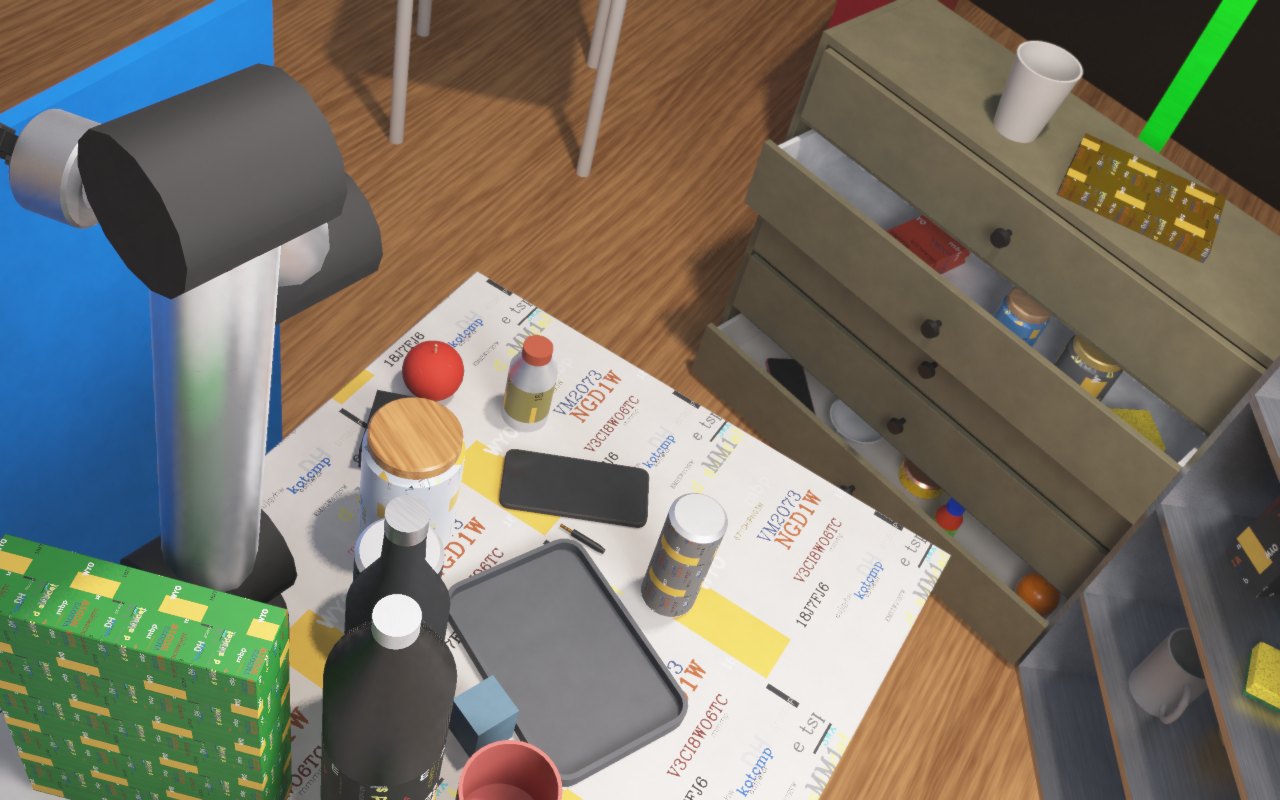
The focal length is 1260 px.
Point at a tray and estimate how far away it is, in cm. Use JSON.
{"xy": [567, 658], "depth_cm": 113.5}
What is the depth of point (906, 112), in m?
1.75
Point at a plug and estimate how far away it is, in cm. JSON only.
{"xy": [584, 539], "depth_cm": 121.6}
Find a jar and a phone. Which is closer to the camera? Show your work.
Jar: at (412, 461), depth ≈ 106.6 cm
Phone: at (575, 488), depth ≈ 125.2 cm
Comparison: 106.6 < 125.2
Answer: jar
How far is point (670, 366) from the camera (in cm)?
228.3
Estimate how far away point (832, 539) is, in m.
1.28
